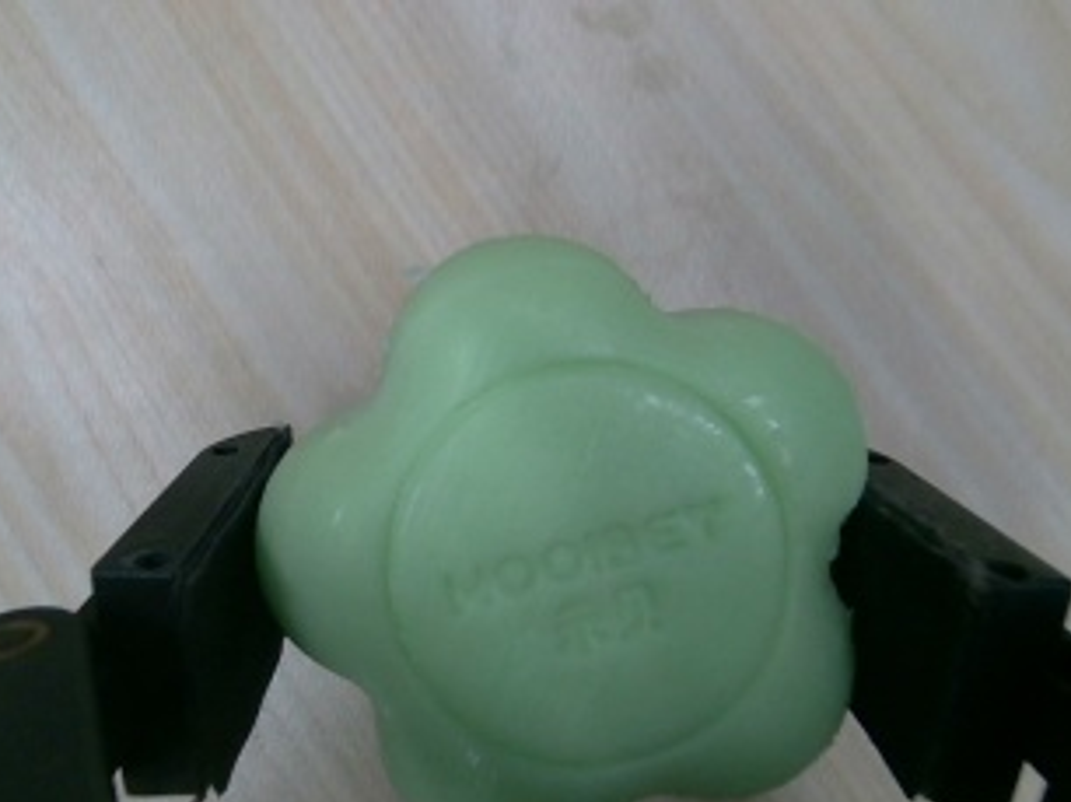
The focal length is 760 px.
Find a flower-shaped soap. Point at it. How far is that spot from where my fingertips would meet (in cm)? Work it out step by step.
Where the fingertips would meet: at (521, 464), depth ≈ 11.2 cm
Flower-shaped soap: at (547, 541), depth ≈ 6.9 cm
Forward = object depth - fingertip depth = 6.9 - 11.2 = -4.3 cm
Right of the fingertips ≈ -0.1 cm
Down from the fingertips ≈ 0.4 cm
Straight-line distance = √(forward² + right² + down²) = √((-4.3)² + (-0.1)² + 0.4²) = 4.3 cm
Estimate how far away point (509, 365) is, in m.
0.070
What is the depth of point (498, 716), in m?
0.070
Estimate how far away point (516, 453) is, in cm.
6.8
